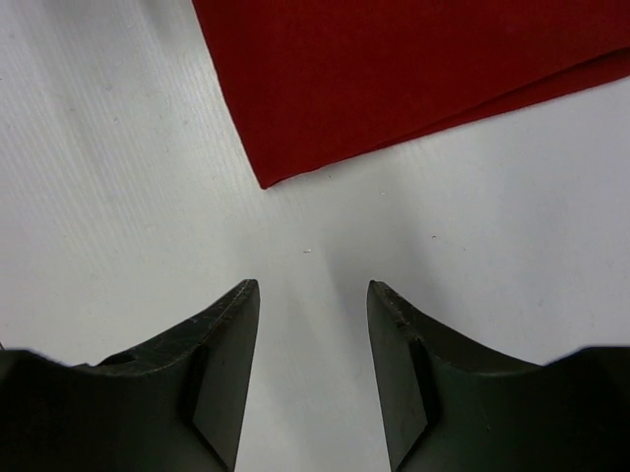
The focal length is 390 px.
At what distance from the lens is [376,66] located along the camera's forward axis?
184 millimetres

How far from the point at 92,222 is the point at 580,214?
267 millimetres

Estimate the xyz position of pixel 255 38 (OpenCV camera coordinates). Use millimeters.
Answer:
(-27, -96, 188)

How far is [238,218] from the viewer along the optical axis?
8.49 inches

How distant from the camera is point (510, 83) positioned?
180mm

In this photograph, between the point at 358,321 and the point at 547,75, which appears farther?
the point at 358,321

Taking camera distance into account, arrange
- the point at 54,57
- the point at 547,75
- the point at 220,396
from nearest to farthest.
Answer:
1. the point at 220,396
2. the point at 547,75
3. the point at 54,57

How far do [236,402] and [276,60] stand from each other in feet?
0.511

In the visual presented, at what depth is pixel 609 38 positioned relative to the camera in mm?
170

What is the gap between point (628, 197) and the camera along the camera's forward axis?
18.8cm

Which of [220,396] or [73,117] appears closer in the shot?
[220,396]

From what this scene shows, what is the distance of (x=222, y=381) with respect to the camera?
9.4cm

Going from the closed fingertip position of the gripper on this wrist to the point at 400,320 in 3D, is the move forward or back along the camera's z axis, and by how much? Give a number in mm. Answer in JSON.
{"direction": "back", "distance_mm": 50}

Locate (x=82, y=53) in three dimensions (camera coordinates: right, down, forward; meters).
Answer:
(-0.122, -0.097, 0.205)

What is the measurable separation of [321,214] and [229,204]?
51 millimetres

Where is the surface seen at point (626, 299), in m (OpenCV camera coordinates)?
(0.165, 0.034, 0.200)

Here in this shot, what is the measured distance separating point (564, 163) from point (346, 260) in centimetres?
11.8

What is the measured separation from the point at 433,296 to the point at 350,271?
47mm

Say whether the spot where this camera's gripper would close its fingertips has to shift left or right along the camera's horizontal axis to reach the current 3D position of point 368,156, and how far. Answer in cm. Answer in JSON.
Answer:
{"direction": "right", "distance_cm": 2.9}

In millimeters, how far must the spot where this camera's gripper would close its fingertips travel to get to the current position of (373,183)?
78

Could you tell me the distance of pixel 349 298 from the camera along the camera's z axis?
0.717 feet

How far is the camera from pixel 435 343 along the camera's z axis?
83mm

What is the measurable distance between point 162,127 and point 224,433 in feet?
0.546

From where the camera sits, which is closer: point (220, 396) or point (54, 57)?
point (220, 396)

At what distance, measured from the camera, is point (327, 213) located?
0.209m

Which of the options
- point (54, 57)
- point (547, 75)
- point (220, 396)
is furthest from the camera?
point (54, 57)

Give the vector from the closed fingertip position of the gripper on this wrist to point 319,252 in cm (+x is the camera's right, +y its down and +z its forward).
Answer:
(0.4, -1.1, 6.5)
